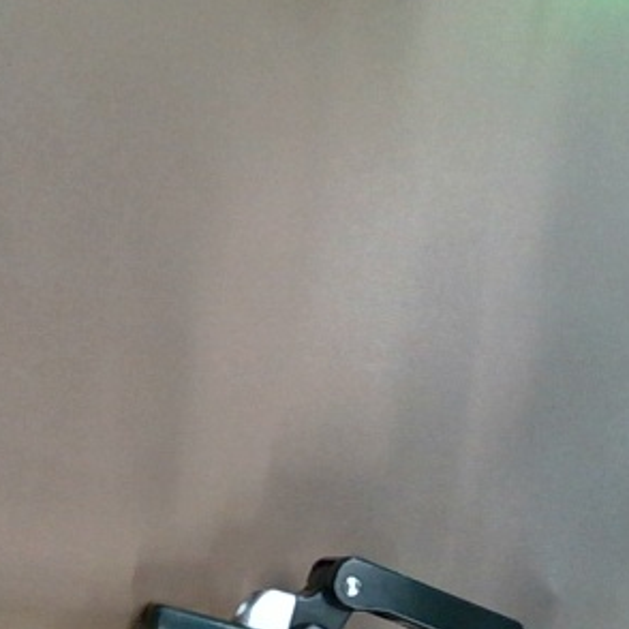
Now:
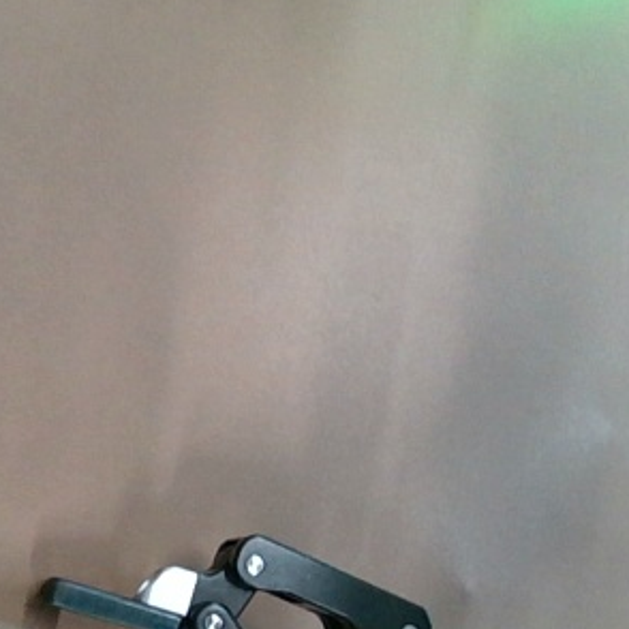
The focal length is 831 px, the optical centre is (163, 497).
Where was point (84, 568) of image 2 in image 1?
[182, 591]
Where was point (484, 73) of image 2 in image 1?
[553, 71]
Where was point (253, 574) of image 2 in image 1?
[350, 595]
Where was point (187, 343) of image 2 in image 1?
[271, 366]
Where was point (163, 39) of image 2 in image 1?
[238, 71]
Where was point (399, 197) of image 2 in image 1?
[471, 205]
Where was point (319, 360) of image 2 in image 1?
[399, 373]
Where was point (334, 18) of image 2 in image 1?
[402, 32]
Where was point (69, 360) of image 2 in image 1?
[160, 391]
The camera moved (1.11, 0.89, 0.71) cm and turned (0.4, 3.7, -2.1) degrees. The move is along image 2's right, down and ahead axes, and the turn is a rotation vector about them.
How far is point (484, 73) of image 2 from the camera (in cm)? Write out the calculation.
Same point in image 1: (553, 71)
Lens distortion: small
With the camera's turn undone = (553, 71) rotated by (-0.4, -3.7, 2.1) degrees = (503, 103)
Shift in y = 103 - 73 = 30 px
Pixels from centre = 103 - 497 = -394 px
Depth = (focal length * move down - pixels from centre * move ahead) / shift = (831 * 0.89 - (-394) * 0.71) / 30 = (739.59 - (-279.74)) / 30 = 1019.33 / 30 = 34.0 cm
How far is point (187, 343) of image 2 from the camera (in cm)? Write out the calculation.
Same point in image 1: (271, 366)
Lens distortion: small
With the camera's turn undone = (271, 366) rotated by (-0.4, -3.7, 2.1) degrees = (221, 376)
Shift in x = 221 - 187 = 34 px
Pixels from centre = 221 - 163 = 58 px
Depth = (focal length * move right - pixels from centre * move ahead) / shift = (831 * 1.11 - 58 * 0.71) / 34 = (922.41 - 41.18) / 34 = 881.23 / 34 = 25.9 cm
